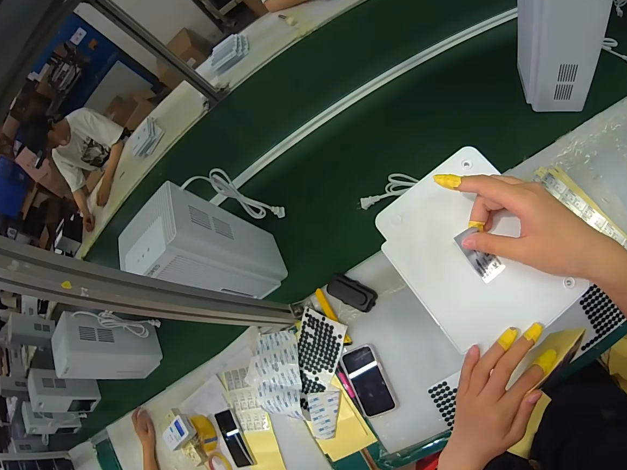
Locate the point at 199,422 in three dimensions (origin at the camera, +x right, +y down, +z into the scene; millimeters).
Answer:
(-334, 484, 759)

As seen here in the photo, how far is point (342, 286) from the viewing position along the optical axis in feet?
2.255

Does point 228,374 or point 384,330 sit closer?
point 384,330

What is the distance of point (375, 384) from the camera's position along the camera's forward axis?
61.3 cm

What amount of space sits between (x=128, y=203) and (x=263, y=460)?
3.634ft

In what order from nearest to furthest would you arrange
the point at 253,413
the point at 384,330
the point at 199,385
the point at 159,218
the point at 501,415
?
the point at 501,415
the point at 159,218
the point at 384,330
the point at 253,413
the point at 199,385

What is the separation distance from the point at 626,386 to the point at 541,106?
1070 mm

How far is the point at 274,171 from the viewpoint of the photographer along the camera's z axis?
0.897 metres

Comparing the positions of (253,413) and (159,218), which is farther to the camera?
(253,413)

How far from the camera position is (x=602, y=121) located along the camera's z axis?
0.515 m

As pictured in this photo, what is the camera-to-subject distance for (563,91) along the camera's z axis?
521 millimetres

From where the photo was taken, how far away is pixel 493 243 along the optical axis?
0.253 metres

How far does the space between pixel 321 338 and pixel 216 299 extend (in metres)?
0.241

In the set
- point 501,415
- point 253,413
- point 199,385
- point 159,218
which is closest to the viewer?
point 501,415

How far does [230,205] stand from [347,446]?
0.664 metres

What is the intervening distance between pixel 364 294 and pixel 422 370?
0.638 ft

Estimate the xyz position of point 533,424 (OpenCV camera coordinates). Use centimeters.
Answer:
(28.8, 26.4, 32.8)

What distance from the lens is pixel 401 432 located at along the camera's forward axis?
0.573 meters

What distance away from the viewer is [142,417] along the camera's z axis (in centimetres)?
90.7

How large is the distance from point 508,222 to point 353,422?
0.546 m

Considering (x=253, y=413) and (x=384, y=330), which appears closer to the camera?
(x=384, y=330)

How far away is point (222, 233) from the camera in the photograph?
2.152 feet

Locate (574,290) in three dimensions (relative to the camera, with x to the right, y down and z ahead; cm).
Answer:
(23.5, 4.9, 23.3)
